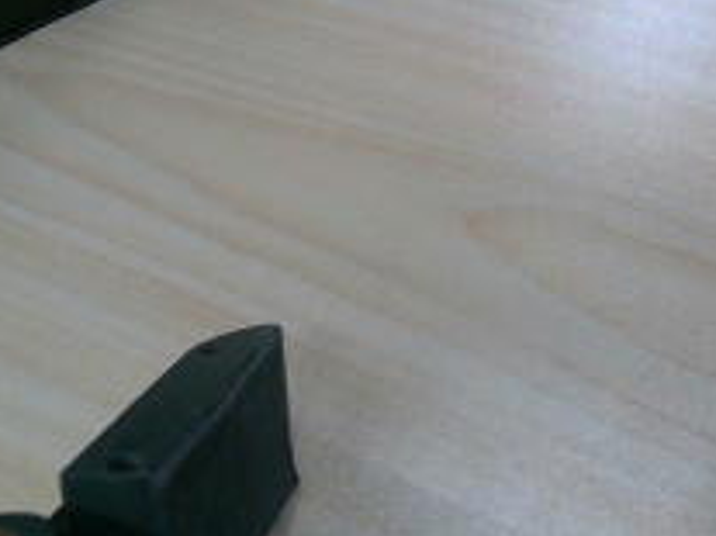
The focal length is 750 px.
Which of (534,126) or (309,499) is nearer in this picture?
(309,499)

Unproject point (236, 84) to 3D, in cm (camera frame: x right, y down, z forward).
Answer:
(-2.2, -3.5, 15.3)

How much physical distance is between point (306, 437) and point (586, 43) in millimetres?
95

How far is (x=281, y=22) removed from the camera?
0.161 metres

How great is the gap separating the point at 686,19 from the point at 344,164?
0.251 ft

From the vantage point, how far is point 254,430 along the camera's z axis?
0.269ft

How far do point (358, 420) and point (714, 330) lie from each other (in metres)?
0.057

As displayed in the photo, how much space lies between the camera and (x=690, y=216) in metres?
0.123

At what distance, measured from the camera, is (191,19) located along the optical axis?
165 millimetres

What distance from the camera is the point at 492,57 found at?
0.149 m

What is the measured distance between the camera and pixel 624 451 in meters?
0.103

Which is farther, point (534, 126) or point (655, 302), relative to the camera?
point (534, 126)

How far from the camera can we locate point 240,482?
0.254 feet

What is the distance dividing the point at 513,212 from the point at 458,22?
49 millimetres

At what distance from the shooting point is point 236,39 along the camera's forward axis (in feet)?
0.524

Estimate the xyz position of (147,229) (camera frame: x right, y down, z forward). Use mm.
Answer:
(-35, -6, 136)

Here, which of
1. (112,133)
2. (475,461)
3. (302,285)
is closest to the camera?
(475,461)

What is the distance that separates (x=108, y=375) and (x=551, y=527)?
0.071 metres

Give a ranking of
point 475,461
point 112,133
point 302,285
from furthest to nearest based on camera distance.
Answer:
point 112,133, point 302,285, point 475,461

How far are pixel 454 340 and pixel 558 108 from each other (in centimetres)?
5.2

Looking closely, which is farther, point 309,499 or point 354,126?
point 354,126

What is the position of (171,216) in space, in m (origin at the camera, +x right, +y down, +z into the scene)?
(-0.031, -0.009, 0.137)

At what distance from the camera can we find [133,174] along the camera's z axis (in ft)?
0.472
